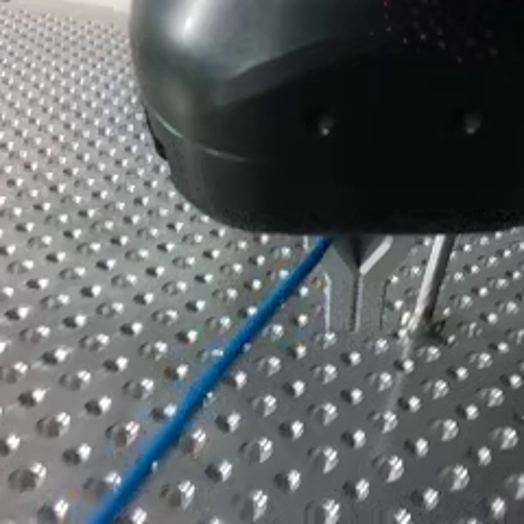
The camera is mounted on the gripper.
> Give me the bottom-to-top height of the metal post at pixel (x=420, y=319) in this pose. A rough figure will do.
41 millimeters
